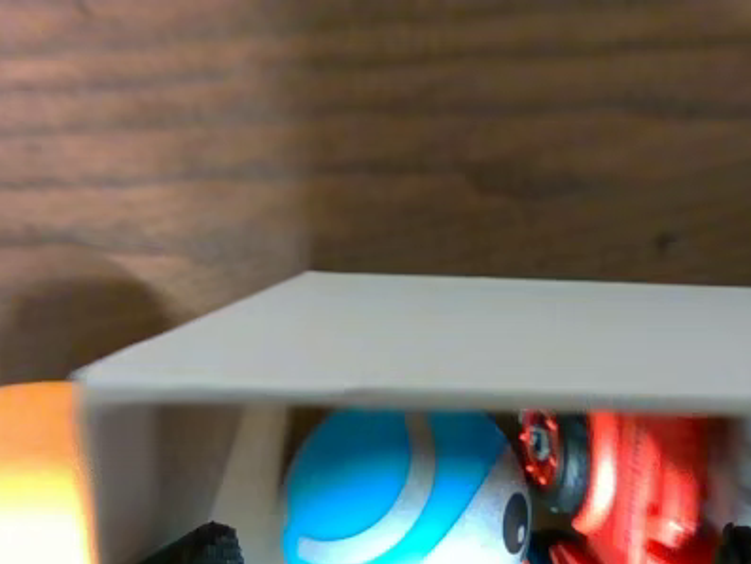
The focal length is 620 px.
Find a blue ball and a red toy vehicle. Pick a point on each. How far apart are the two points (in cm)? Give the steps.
Blue ball: pixel (409, 513), depth ≈ 11.6 cm
Red toy vehicle: pixel (613, 479), depth ≈ 13.4 cm
Difference across the image ≈ 4.3 cm
Depth difference = 13.4 − 11.6 = 1.8 cm
Distance = √(difference across the image² + depth difference²) = √(4.3² + 1.8²) = 4.7 cm
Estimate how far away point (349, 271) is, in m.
0.169
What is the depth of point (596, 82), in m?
0.159
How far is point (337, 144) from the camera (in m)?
0.162
